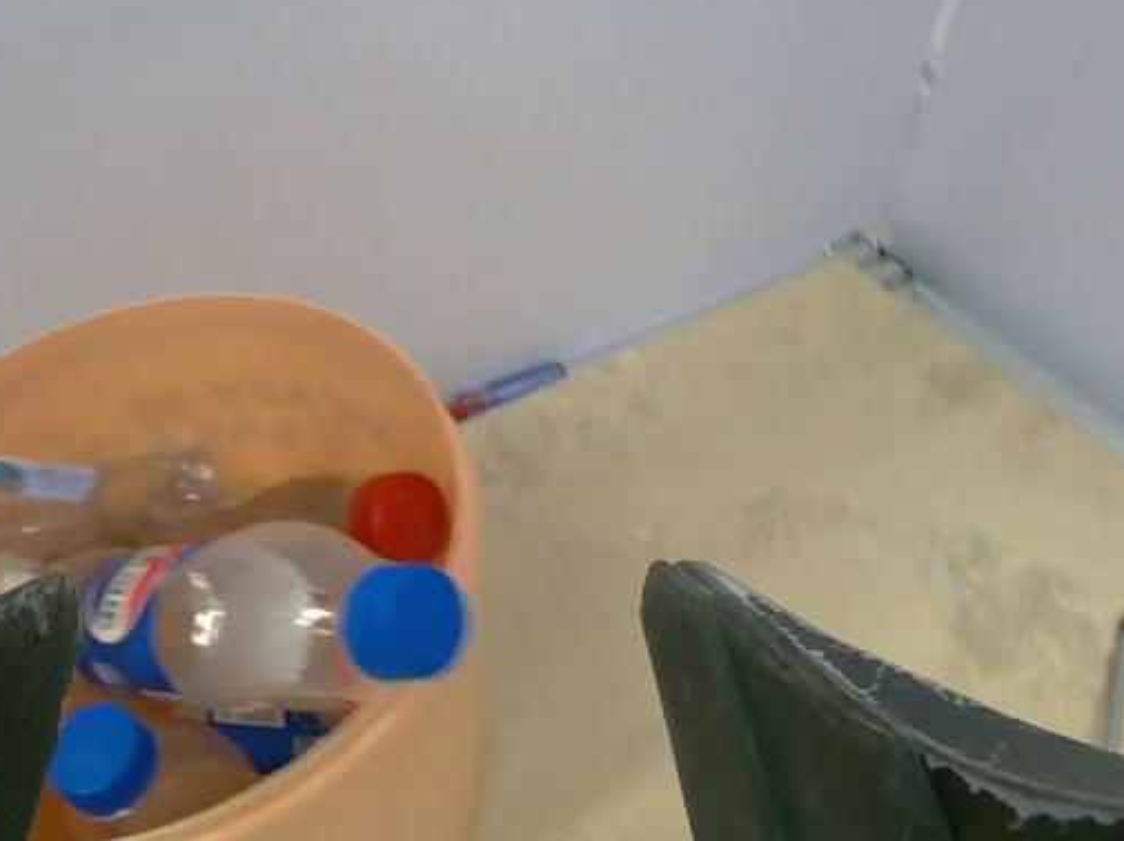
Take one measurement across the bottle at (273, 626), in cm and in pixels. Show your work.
Physical size ≈ 5.9 cm
Edge pixels: (273, 523), (273, 706)
Size in the image = 706 − 523 = 183 px
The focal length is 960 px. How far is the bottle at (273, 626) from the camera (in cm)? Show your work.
Depth = focal length × physical size ÷ size in the image = 960 × 5.9 ÷ 183 = 31.0 cm
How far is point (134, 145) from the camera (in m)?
0.476
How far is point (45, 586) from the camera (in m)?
0.130
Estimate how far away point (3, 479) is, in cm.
36.9
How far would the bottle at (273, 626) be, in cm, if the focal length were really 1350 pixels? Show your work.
Depth = focal length × physical size ÷ size in the image = 1350 × 5.9 ÷ 183 = 43.5 cm
